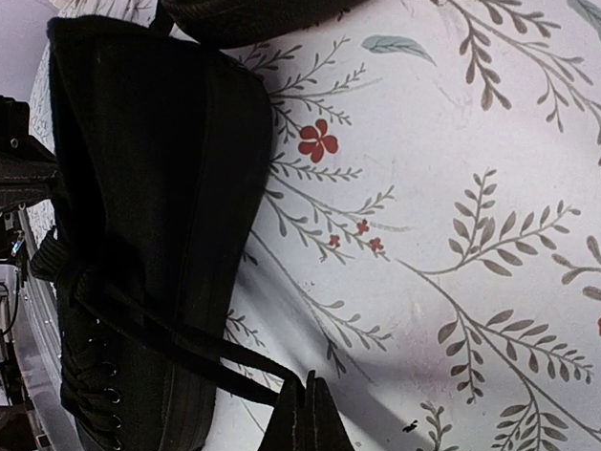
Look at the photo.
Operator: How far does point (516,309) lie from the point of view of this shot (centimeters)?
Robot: Its depth is about 6.9 centimeters.
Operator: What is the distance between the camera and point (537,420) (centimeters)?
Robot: 6.2 centimeters.
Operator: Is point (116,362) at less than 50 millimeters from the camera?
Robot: Nope.
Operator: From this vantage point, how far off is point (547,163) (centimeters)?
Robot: Estimated at 6.4 centimeters.
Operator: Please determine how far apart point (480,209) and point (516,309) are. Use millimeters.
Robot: They're about 28 millimeters apart.
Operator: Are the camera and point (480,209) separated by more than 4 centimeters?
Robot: Yep.
